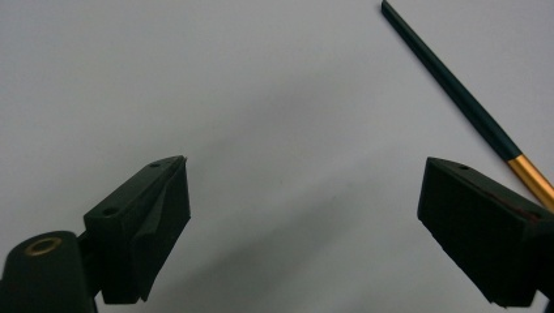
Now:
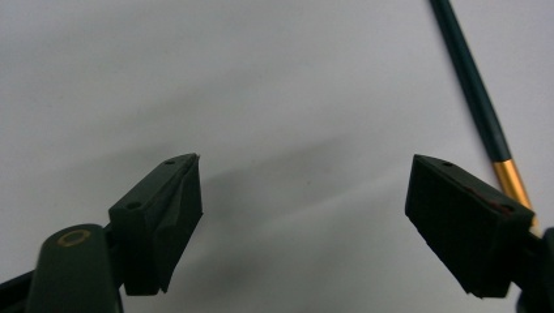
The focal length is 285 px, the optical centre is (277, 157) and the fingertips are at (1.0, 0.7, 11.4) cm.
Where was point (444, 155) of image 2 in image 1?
[455, 157]
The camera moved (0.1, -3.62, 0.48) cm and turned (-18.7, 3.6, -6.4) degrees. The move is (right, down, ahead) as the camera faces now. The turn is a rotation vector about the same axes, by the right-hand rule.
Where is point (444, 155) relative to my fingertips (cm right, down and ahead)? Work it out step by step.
Same point in image 1: (455, 157)
Lens distortion: small
With the camera's turn undone = (455, 157) rotated by (18.7, -3.6, 6.4) degrees = (442, 82)
Shift in y = 82 - 155 = -73 px
Pixels from centre = 82 - 157 = -75 px
Depth = (focal length * move down - pixels from centre * move ahead) / shift = (285 * (-3.62) - (-75) * 0.48) / (-73) = (-1031.7 - (-36)) / (-73) = -995.7 / (-73) = 13.6 cm
Right of the camera = (x - centre x) * depth / focal length = (444 - 277) * 13.6 / 285 = 8.0 cm
Down from the camera = (y - centre y) * depth / focal length = (155 - 157) * 13.6 / 285 = -0.1 cm
Offset = (right, down, depth) - fingertips = (8.0, -0.1, 13.6) - (1.0, 0.7, 11.4) = (7.0, -0.8, 2.2) cm
Between the fingers? no
